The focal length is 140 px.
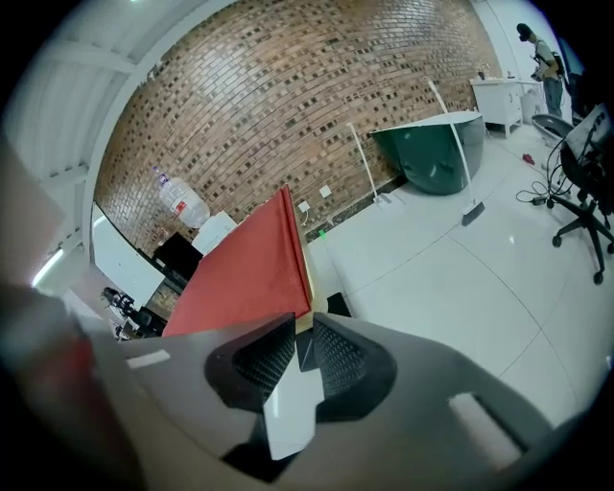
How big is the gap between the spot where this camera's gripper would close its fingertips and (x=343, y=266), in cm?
107.1

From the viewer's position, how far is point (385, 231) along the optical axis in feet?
3.626

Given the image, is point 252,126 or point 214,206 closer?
point 252,126

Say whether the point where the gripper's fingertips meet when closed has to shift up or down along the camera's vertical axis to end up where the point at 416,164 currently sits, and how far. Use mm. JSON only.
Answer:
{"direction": "up", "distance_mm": 651}

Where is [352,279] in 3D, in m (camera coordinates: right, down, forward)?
(0.331, 0.262, 0.995)

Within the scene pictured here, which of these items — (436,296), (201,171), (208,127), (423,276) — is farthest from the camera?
(201,171)

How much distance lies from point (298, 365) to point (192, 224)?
130.6cm

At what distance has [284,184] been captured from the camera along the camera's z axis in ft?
4.136

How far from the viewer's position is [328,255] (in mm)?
1311

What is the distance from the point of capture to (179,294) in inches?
51.01

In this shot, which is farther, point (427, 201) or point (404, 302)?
point (427, 201)

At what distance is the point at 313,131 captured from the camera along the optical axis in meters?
1.039

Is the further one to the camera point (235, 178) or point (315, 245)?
point (315, 245)

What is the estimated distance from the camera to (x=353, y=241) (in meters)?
1.247

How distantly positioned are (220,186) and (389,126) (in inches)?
65.99

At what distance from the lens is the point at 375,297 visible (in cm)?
80.7

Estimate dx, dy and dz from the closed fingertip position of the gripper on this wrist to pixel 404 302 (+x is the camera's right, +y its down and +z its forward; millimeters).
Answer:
(553, 280, 580)

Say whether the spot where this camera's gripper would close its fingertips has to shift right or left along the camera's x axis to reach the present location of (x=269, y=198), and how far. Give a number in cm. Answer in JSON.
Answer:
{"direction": "left", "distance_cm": 34.0}

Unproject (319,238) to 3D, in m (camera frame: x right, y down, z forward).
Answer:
(0.149, -0.049, 1.568)

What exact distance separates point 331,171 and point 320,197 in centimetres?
26.2

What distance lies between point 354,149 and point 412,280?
116.4 centimetres

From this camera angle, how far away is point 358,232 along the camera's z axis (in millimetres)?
1285

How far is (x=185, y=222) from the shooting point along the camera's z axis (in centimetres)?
99.4

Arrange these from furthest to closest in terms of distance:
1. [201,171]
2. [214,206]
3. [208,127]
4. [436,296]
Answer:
1. [214,206]
2. [201,171]
3. [208,127]
4. [436,296]

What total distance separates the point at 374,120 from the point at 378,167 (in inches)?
17.60

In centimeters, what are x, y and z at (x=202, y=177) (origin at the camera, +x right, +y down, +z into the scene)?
(-94.2, -59.3, 110.1)

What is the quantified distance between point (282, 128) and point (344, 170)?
2.164 ft
